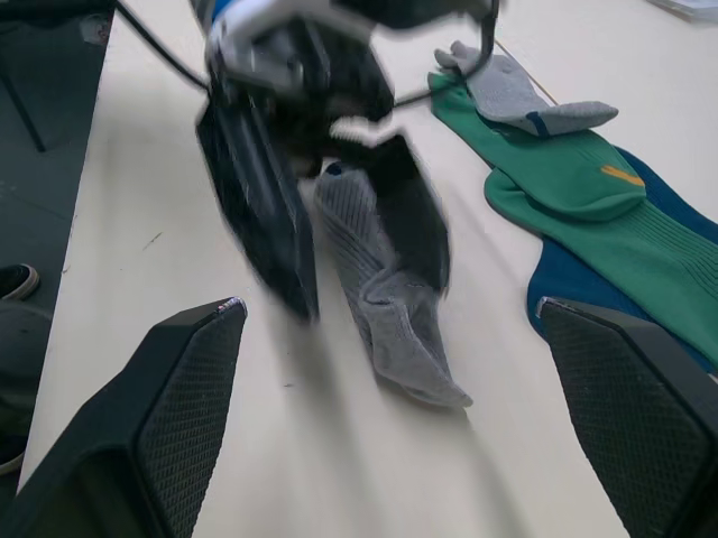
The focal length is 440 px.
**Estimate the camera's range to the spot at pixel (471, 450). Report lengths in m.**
About 0.190 m.

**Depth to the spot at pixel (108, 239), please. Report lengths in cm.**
23.9 cm or so.

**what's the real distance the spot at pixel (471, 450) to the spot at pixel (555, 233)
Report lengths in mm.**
160 mm or so.

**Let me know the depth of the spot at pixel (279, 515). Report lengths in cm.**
The depth is 16.4 cm.

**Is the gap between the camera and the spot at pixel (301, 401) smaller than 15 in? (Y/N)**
Y

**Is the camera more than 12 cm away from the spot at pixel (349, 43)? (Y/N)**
Y

